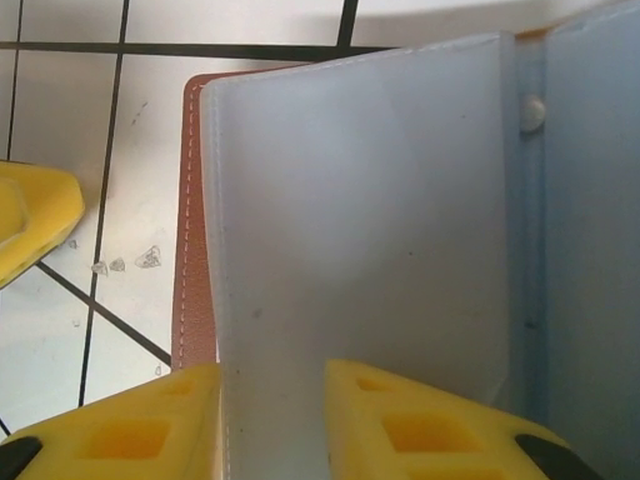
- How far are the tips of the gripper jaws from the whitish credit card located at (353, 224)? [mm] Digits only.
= 34
